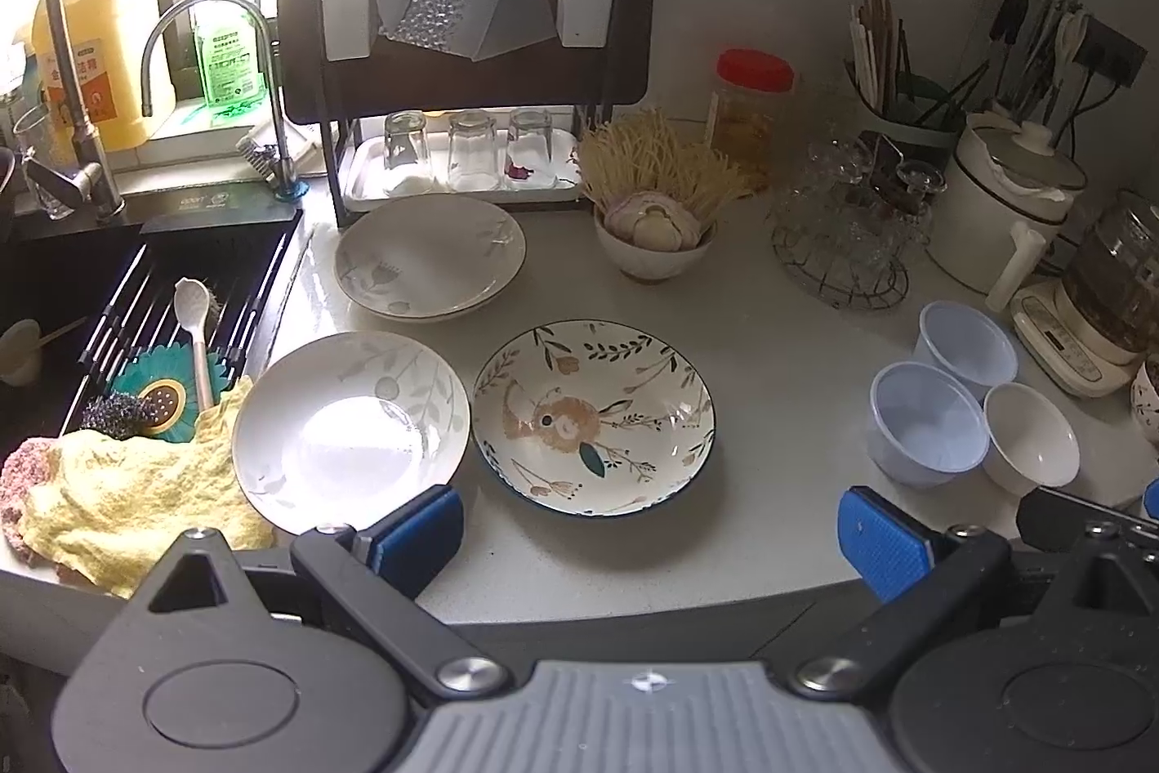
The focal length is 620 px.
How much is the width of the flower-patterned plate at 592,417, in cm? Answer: ~18.3 cm.
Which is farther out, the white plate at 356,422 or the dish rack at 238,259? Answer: The dish rack.
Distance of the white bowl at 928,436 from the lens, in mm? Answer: ~524 mm.
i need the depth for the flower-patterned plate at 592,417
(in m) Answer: ~0.479 m.
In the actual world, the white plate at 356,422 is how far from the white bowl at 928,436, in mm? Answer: ~496 mm.
